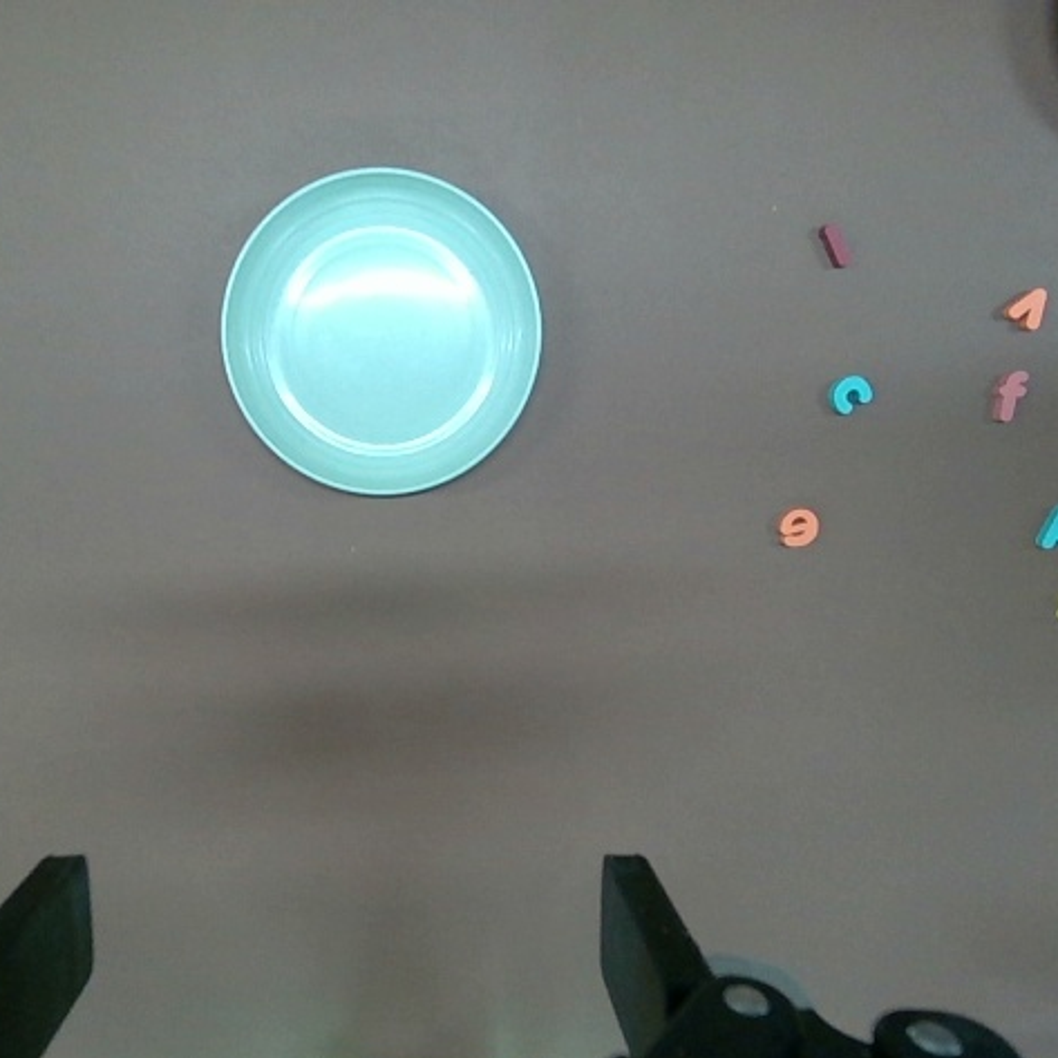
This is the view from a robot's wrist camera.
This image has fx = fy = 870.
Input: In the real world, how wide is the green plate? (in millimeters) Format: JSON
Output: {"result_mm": 197}
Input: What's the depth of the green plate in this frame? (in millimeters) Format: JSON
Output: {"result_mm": 549}
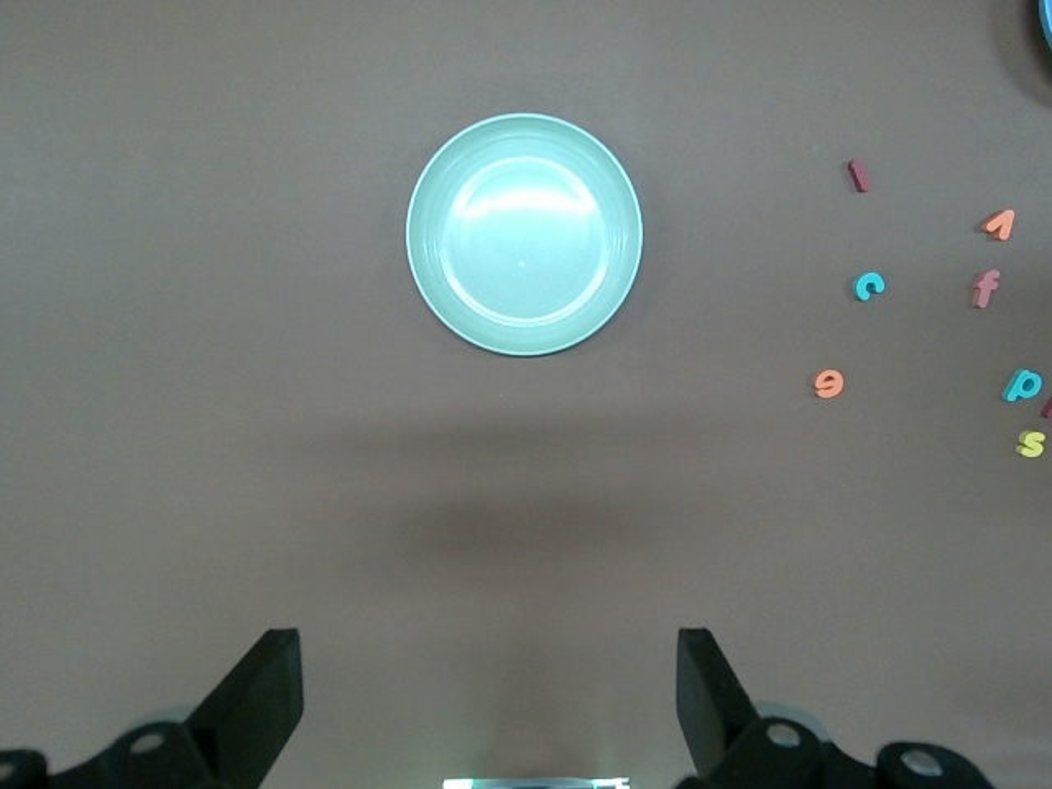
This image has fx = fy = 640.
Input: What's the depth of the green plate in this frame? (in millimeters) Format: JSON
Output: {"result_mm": 547}
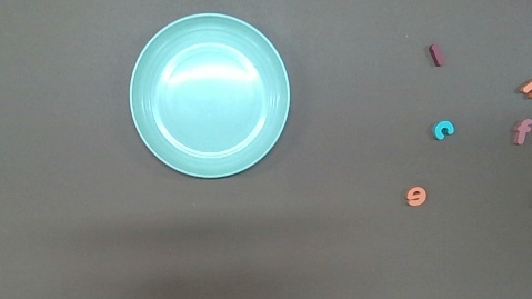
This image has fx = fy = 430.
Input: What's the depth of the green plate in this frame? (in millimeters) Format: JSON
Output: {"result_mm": 544}
